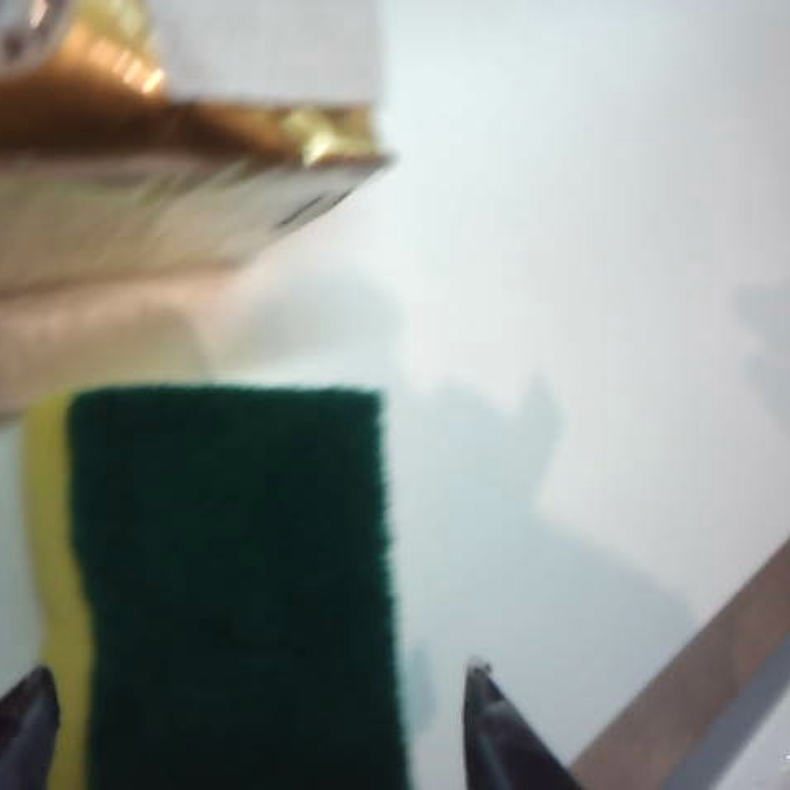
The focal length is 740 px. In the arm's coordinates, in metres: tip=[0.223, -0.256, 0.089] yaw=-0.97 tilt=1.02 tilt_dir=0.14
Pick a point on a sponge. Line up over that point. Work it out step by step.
Sponge: pixel (227, 576)
Where the gripper would land: (115, 687)
Error right in the picture: about 0.016 m
Error up in the picture: about 0.019 m
Picture right, in the arm's axes = (cos(yaw), sin(yaw)) = (cos(-0.97), sin(-0.97)) = (0.565, -0.825)
Picture up, in the arm's axes = (-sin(yaw), cos(yaw)) = (0.825, 0.565)
Move = error right * picture right + error up * picture up = 0.016 * (0.565, -0.825) + 0.019 * (0.825, 0.565) = (0.025, -0.002) m
New position = tip + move = (0.223, -0.256) + (0.025, -0.002) = (0.248, -0.258) m
Length of the move = sqrt(0.025^2 + (-0.002)^2) = 0.025 m
Already lined up (within 0.02 m)? 0.025 >= 0.02, so no
